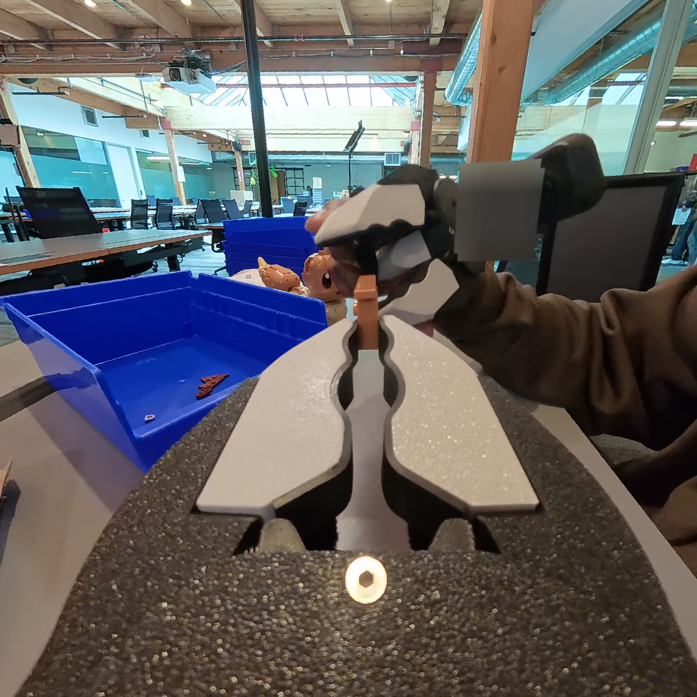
Q: Out of the spot at <373, 19> and the spot at <275, 253>, which is closer in?
A: The spot at <275, 253> sits closer.
Q: Compare the depth of the spot at <260, 405> and the spot at <293, 38>. Which is farther?
A: The more distant is the spot at <293, 38>.
Q: The spot at <526, 425> is how far from the camera?
A: 8 cm from the camera.
Q: How far does the spot at <503, 50> lie from the point of view of this shot?
A: Its depth is about 137 cm.
Q: Give me the range from the camera to the spot at <217, 46>.
A: Its depth is about 509 cm.
Q: For the log: distance between the spot at <373, 19> and the spot at <526, 425>?
A: 648 cm or so.
